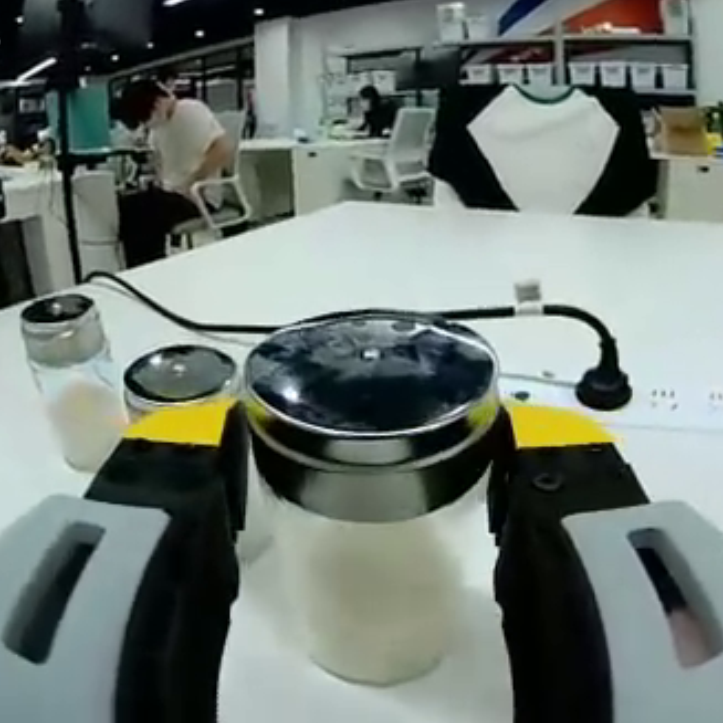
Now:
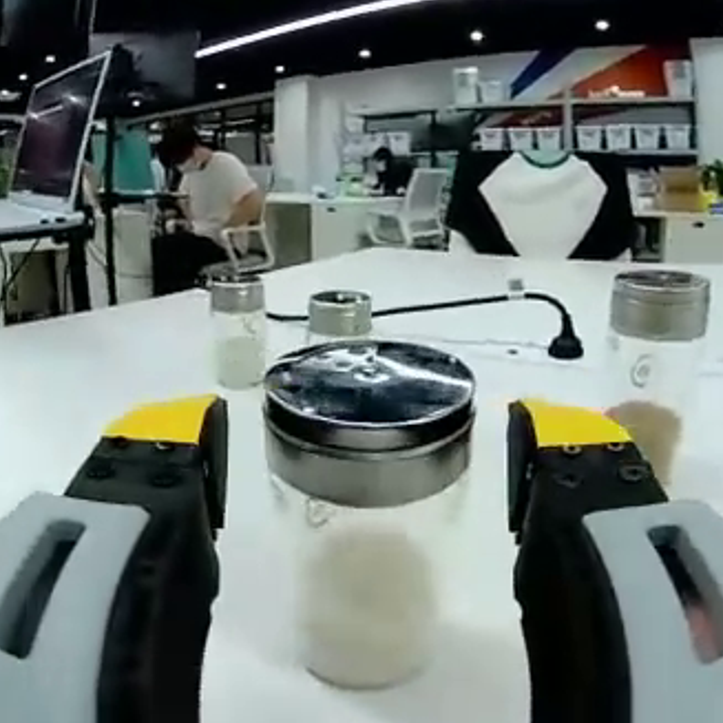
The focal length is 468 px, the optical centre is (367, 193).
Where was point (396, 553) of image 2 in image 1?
moved
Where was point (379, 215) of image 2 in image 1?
[363, 158]
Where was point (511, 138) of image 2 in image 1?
[500, 74]
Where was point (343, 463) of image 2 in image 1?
moved
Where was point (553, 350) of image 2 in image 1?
[587, 394]
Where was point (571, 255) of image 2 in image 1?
[578, 209]
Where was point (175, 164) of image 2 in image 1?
[144, 118]
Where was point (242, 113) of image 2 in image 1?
[222, 60]
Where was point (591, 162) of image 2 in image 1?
[600, 99]
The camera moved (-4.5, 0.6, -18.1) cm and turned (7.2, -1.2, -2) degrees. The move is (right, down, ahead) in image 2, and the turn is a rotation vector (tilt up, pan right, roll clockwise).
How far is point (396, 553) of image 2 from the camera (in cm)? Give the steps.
Match in image 1: it moved, so can't triangulate
Depth ≈ 8.8 cm
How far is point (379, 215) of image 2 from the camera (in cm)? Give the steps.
Match in image 1: (363, 158)
Lens distortion: small
With the camera's turn undone = (363, 158) rotated by (-7.2, 1.2, 2) degrees = (373, 217)
Parallax in x = 373 − 379 = -6 px, too small to triangulate
Depth ≈ 351.7 cm
